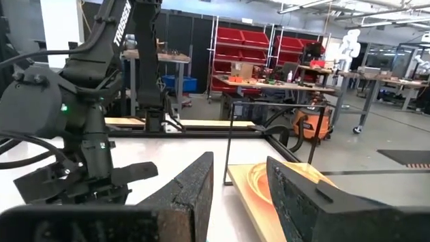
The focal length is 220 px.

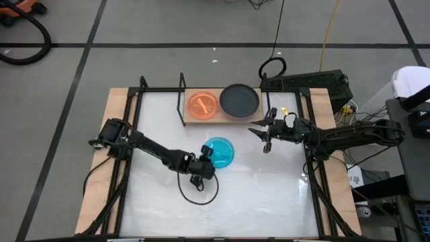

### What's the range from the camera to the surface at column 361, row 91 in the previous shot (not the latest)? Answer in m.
4.64

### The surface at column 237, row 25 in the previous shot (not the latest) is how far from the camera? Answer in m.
3.93

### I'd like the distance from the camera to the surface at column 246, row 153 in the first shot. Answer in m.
0.61

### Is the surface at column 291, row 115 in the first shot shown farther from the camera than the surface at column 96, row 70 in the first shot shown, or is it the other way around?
surface at column 291, row 115 in the first shot shown

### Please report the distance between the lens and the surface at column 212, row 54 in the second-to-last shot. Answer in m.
3.74

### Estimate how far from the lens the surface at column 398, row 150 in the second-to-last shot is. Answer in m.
2.87

